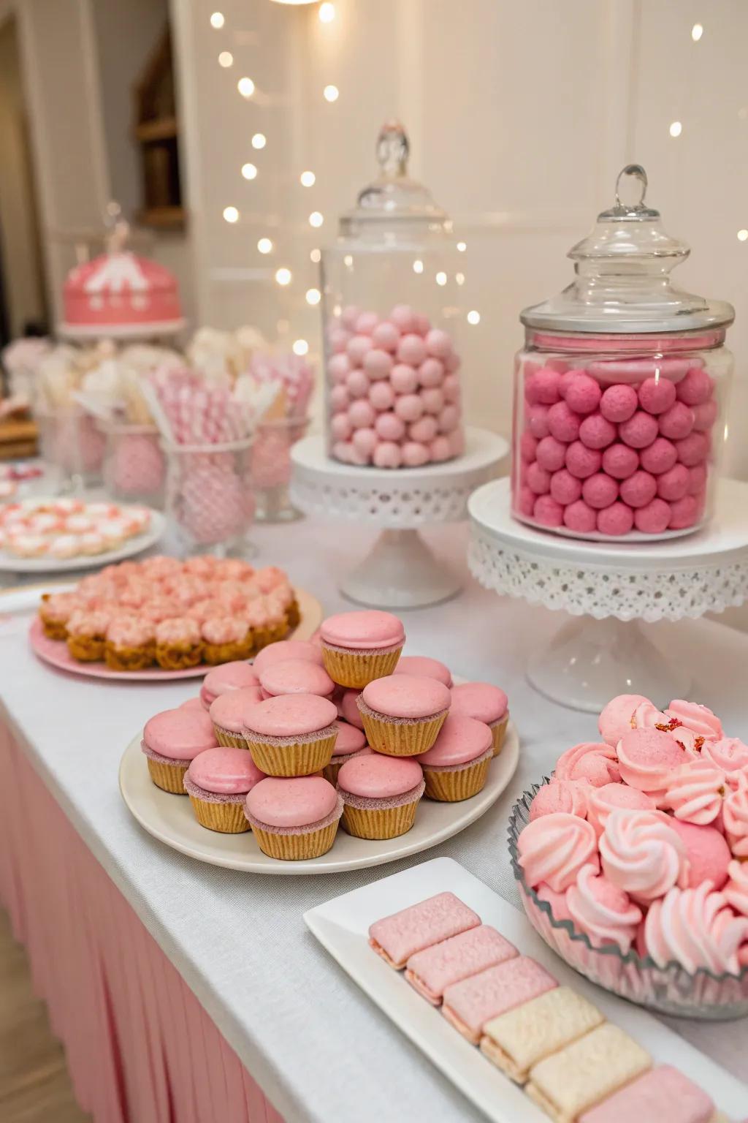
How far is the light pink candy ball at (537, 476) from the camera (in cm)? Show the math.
Edge pixels: (536, 460), (536, 494)
Physical size ~ 3.6 cm
Apparent size = 494 - 460 = 34 px
Focal length ~ 940 px
Distance from the camera = focal length * physical size / apparent size = 940 * 3.6 / 34 = 99.5 cm
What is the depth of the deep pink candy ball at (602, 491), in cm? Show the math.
Edge pixels: (600, 473), (600, 510)
Physical size ~ 3.7 cm
Apparent size = 510 - 473 = 37 px
Distance from the camera = focal length * physical size / apparent size = 940 * 3.7 / 37 = 94.0 cm
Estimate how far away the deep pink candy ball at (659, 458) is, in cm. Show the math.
Edge pixels: (644, 470), (674, 446)
Physical size ~ 3.8 cm
Apparent size = sqrt((674 - 644)**2 + (470 - 446)**2) = 38 px
Distance from the camera = focal length * physical size / apparent size = 940 * 3.8 / 38 = 94.0 cm
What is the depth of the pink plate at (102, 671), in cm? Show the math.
Edge pixels: (33, 653), (320, 625)
Physical size ~ 35.5 cm
Apparent size = sqrt((320 - 33)**2 + (653 - 625)**2) = 288 px
Distance from the camera = focal length * physical size / apparent size = 940 * 35.5 / 288 = 115.9 cm
